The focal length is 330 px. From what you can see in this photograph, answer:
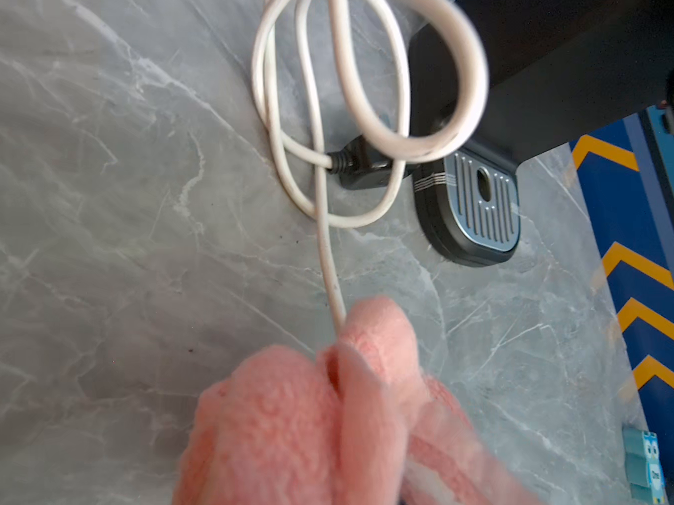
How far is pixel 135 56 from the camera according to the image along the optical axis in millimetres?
157

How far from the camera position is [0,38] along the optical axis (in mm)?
126

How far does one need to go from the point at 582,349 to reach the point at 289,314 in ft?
1.25

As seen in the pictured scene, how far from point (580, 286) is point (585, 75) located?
0.29 meters

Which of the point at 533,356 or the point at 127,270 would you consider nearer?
the point at 127,270

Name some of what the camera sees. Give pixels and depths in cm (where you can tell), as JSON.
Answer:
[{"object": "white cable", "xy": [344, 107]}, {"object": "cloth", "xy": [319, 443], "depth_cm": 6.1}]

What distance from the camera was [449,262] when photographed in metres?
0.28

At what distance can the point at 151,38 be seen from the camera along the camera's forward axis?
163 millimetres

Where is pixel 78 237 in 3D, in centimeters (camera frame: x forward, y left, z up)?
(13.2, 10.6, 0.6)

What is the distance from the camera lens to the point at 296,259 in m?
0.19

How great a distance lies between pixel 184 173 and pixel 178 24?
7.9cm

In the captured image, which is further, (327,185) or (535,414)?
(535,414)

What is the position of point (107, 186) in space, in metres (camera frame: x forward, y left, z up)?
(0.141, 0.101, 0.027)

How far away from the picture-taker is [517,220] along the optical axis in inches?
11.97

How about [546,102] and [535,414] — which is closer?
[546,102]

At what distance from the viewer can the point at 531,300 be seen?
34.7 centimetres

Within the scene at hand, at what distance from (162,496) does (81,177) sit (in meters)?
0.13

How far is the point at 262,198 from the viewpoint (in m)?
0.18
